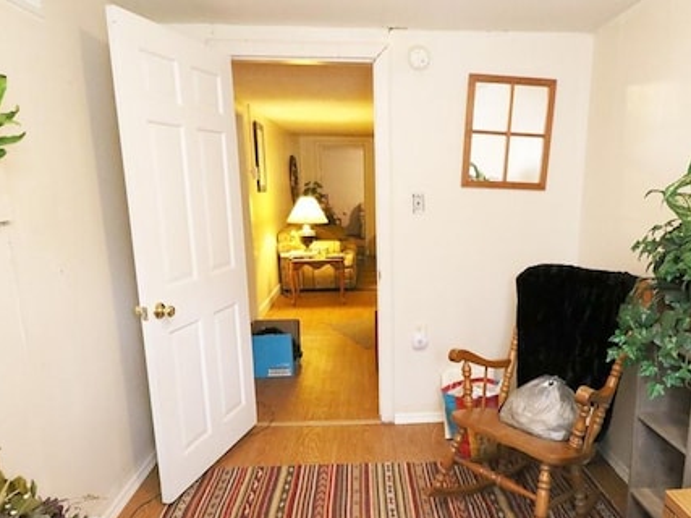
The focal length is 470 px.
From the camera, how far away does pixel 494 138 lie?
2.38 m

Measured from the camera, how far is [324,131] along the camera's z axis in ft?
23.0

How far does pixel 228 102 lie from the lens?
7.72 ft

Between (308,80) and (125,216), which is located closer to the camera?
(125,216)

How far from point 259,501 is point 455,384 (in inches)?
43.0

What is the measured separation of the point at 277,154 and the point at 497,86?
13.1 ft

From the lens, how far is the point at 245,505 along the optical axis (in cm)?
199

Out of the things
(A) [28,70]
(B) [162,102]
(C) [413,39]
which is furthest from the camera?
(C) [413,39]

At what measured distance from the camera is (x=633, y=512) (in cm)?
147

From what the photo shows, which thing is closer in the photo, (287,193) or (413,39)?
(413,39)

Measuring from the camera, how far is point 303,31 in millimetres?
2311

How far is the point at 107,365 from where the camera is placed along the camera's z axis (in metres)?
1.97

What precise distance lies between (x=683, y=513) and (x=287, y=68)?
9.97ft

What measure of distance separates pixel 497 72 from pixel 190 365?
1991 millimetres

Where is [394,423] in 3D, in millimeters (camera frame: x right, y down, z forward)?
(281, 933, 2638)

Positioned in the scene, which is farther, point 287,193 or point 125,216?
point 287,193

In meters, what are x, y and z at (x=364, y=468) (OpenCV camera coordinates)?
(0.10, 1.00, 2.21)

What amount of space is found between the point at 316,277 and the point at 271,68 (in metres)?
3.08

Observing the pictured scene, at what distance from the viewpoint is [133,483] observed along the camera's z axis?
2.13 meters

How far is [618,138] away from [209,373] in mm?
2132

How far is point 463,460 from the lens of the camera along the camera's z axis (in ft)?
6.29

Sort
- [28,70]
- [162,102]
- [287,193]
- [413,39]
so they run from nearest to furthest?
[28,70]
[162,102]
[413,39]
[287,193]

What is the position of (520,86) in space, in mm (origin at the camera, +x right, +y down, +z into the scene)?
(872, -852, 2334)
